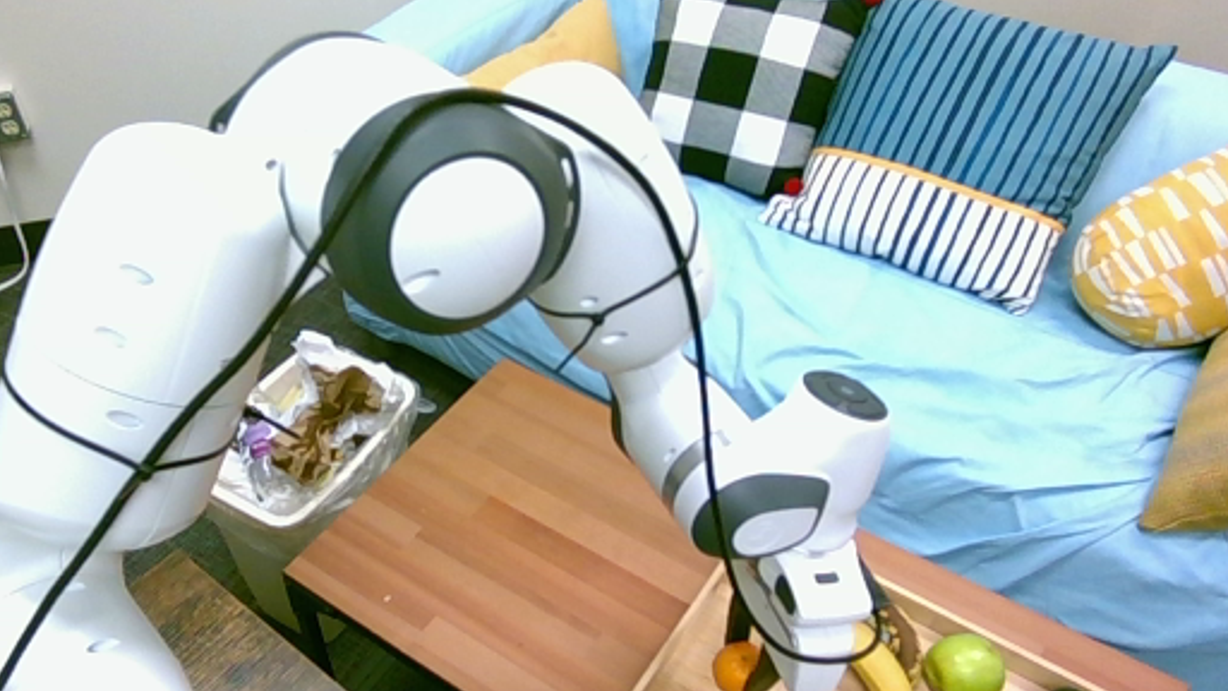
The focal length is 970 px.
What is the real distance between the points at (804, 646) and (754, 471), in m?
0.177
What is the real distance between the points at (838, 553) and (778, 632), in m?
0.097
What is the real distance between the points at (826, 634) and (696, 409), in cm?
21.7
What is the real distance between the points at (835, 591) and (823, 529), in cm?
7.5
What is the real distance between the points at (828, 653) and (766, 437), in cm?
20.2
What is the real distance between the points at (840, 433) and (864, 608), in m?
0.161
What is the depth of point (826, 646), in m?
0.796
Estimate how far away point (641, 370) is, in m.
0.564
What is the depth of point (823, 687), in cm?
82.0
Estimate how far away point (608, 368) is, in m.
0.574
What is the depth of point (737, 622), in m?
0.956
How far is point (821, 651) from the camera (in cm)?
79.7
